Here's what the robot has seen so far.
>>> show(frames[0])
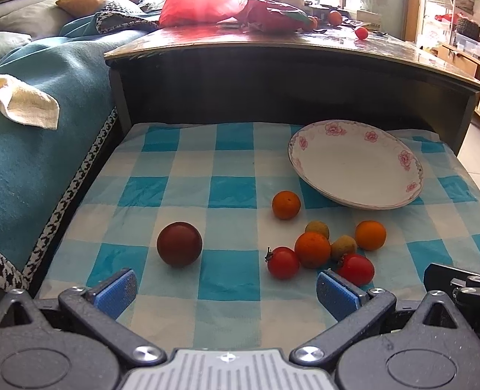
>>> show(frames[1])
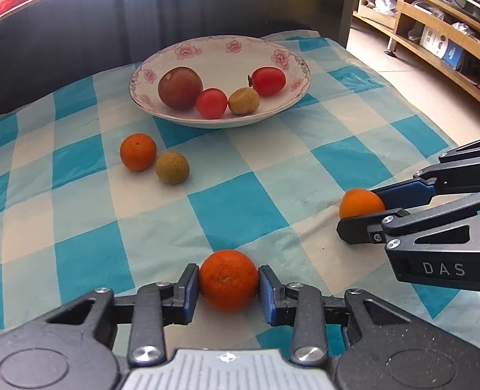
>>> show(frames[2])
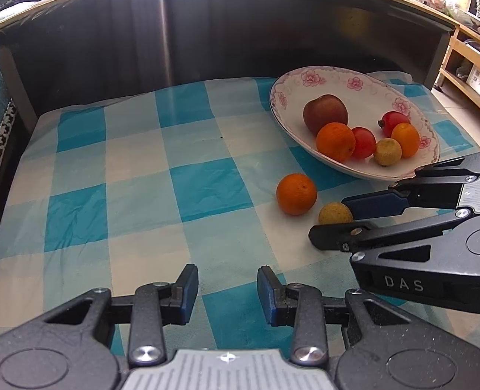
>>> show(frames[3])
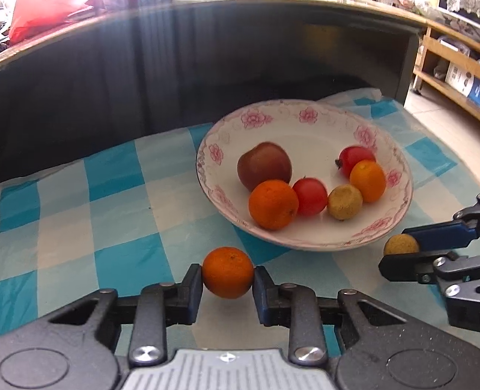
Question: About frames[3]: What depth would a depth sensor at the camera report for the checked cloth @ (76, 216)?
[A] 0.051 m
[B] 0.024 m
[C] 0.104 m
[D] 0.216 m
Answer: [D] 0.216 m

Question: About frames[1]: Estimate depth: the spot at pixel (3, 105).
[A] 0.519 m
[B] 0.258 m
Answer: [B] 0.258 m

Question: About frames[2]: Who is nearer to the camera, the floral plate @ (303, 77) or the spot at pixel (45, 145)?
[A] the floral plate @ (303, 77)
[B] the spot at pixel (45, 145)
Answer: [B] the spot at pixel (45, 145)

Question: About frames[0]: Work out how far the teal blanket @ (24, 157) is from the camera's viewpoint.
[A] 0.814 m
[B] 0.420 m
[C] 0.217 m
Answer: [C] 0.217 m

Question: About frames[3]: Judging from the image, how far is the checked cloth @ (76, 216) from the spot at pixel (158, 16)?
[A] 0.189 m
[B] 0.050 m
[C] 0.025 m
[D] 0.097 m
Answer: [A] 0.189 m

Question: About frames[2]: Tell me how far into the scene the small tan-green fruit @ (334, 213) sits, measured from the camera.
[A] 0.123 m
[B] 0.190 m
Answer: [B] 0.190 m

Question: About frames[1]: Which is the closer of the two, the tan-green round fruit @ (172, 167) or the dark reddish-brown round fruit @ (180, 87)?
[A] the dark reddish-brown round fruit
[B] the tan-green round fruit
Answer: [B] the tan-green round fruit

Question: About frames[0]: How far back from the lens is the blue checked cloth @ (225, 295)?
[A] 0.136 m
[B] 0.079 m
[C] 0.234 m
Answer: [C] 0.234 m

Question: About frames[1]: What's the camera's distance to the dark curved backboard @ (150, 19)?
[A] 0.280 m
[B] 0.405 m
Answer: [A] 0.280 m

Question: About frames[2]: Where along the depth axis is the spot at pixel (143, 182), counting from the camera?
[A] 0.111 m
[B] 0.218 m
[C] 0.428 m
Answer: [B] 0.218 m

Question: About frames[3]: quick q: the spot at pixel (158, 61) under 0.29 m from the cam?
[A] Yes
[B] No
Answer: [A] Yes

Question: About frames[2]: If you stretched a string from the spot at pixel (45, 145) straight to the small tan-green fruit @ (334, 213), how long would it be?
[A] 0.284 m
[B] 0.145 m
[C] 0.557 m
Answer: [A] 0.284 m

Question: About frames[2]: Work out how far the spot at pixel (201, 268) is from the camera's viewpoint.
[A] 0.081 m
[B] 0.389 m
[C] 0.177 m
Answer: [C] 0.177 m

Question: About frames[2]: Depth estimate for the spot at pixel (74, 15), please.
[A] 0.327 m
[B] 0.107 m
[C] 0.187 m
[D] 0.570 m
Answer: [C] 0.187 m

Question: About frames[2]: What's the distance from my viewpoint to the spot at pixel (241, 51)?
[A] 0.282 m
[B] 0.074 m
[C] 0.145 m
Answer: [A] 0.282 m

